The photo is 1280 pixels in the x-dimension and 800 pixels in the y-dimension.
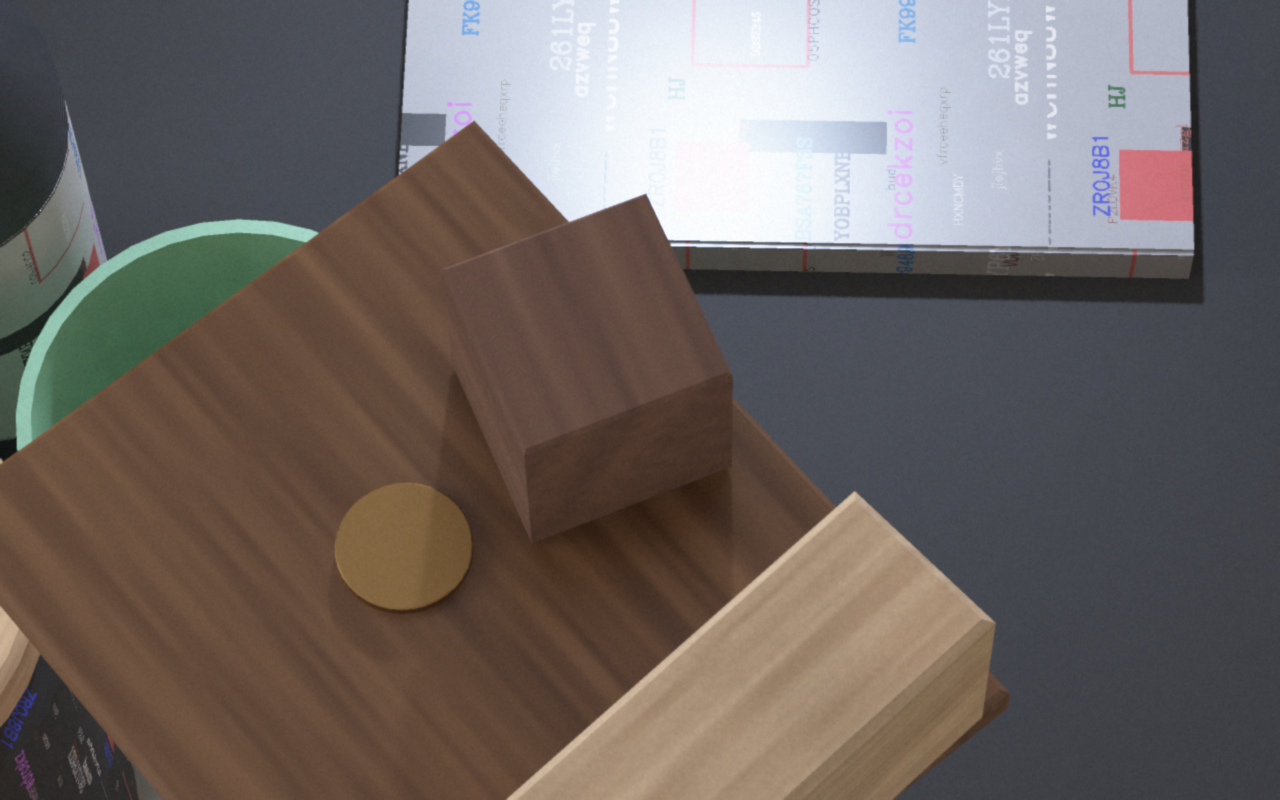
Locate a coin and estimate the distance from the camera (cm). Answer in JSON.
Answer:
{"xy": [404, 548], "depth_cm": 66.8}

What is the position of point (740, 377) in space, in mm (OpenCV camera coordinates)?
(22, -5, 1014)

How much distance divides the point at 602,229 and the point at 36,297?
31.5 centimetres

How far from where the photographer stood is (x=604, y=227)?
25.86 inches

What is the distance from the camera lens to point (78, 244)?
95.4 cm

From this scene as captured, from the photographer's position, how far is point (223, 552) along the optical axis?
671mm

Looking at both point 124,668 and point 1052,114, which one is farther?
point 1052,114

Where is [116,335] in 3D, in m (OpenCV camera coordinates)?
(-0.109, -0.013, 0.956)

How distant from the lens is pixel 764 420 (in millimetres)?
1010

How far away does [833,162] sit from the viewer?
1.023 metres

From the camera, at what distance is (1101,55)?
1.034m

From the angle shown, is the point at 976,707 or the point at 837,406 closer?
the point at 976,707

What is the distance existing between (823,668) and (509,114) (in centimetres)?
42.5

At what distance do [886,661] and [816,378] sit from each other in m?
0.395

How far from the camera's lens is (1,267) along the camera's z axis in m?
0.928

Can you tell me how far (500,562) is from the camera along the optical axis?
2.196ft

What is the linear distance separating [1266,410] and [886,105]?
10.9 centimetres

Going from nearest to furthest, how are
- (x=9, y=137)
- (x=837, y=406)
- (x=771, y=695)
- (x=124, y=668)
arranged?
1. (x=771, y=695)
2. (x=124, y=668)
3. (x=9, y=137)
4. (x=837, y=406)
